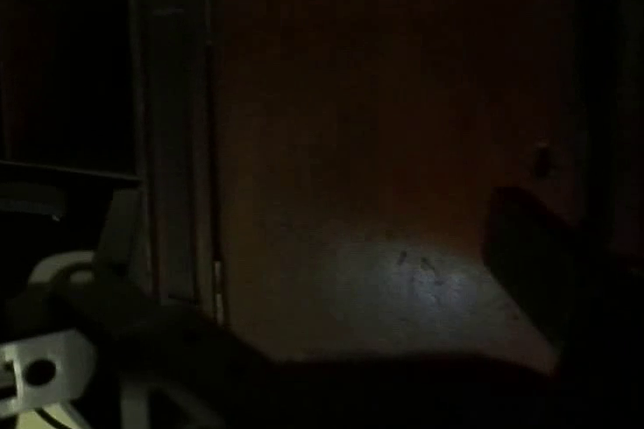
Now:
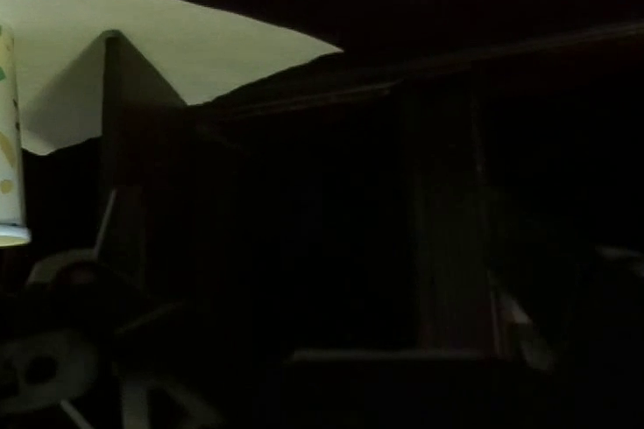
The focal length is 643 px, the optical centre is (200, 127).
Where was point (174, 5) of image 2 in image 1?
out of view
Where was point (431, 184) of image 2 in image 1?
out of view
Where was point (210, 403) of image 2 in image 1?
on the gripper
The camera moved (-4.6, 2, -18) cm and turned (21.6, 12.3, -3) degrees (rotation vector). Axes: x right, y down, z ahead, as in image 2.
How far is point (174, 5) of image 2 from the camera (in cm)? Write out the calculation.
Match in image 1: out of view, so can't triangulate
Depth ≈ 32.1 cm
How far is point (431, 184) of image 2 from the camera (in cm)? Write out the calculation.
Match in image 1: out of view, so can't triangulate
Depth ≈ 38.3 cm
